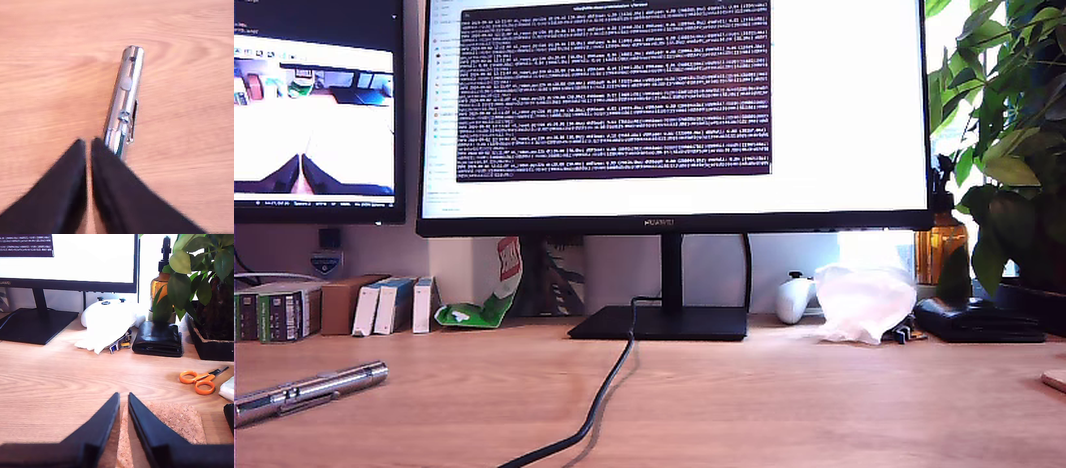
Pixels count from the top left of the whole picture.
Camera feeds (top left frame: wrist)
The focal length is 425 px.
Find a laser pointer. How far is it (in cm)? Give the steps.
Position in the image: (123, 104)
Endpoints: (112, 99), (137, 104)
Size in the image = √((137 - 112)² + (104 - 99)²) = 25 px
True size ≈ 1.8 cm
Depth = focal length × true size / size in the image = 425 × 1.8 / 25 = 30.6 cm
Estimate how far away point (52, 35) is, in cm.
37.1
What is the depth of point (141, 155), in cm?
26.8
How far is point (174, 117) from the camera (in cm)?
29.2
